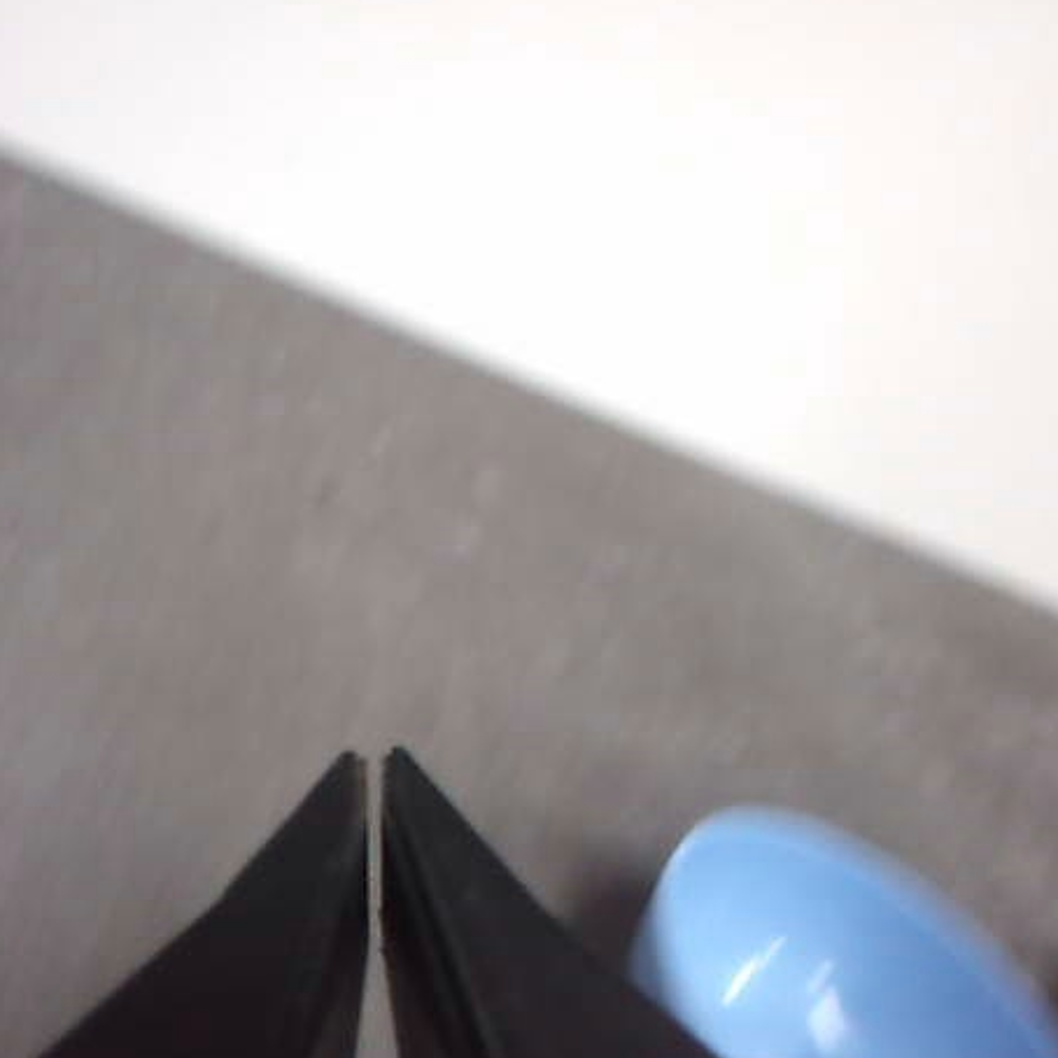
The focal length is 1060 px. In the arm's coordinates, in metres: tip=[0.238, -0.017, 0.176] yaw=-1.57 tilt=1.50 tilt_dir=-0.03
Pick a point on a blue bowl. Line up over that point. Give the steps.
Blue bowl: at (837, 961)
Going straight down, the gripper lands: below the image
Gap right in the image ≈ 0.197 m
Gap up in the image ≈ 0.140 m
Image right, in the arm's axes = (cos(yaw), sin(yaw)) = (cos(-1.57), sin(-1.57)) = (0.001, -1.000)
Image up, in the arm's axes = (-sin(yaw), cos(yaw)) = (1.000, 0.001)
Move = gap right · image right + gap up · image up = 0.197 · (0.001, -1.000) + 0.140 · (1.000, 0.001) = (0.140, -0.197) m
Target = tip + move = (0.238, -0.017) + (0.140, -0.197) = (0.378, -0.214) m
Distance to move = √(0.140² + (-0.197)²) = 0.242 m
Lined up to begin with (within 0.02 m)? 0.242 ≥ 0.02, so no
